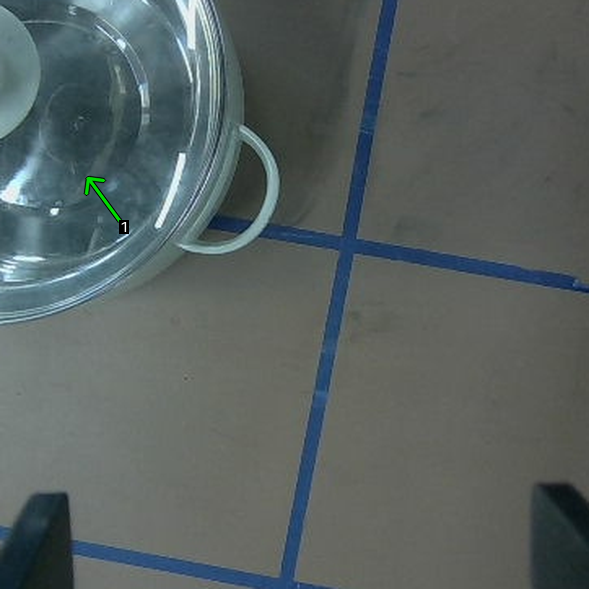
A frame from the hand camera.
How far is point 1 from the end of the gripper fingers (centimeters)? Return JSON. {"answer_cm": 32.2}
